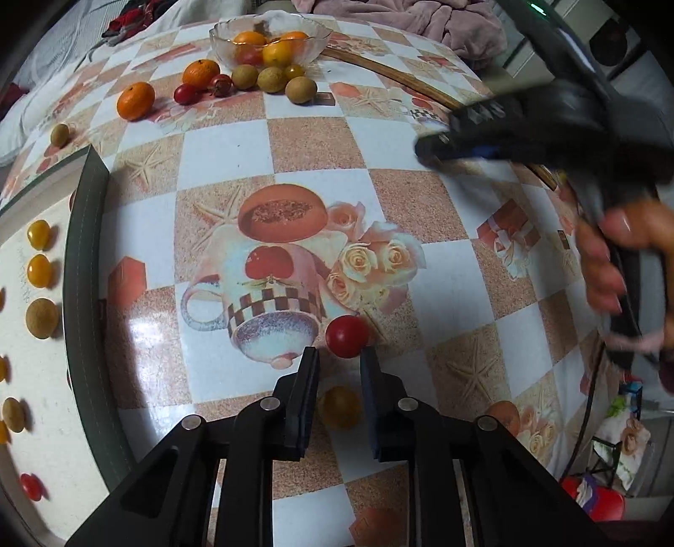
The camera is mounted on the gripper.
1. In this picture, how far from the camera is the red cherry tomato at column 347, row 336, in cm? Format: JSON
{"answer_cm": 12}
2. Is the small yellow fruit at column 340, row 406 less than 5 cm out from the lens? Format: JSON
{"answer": false}
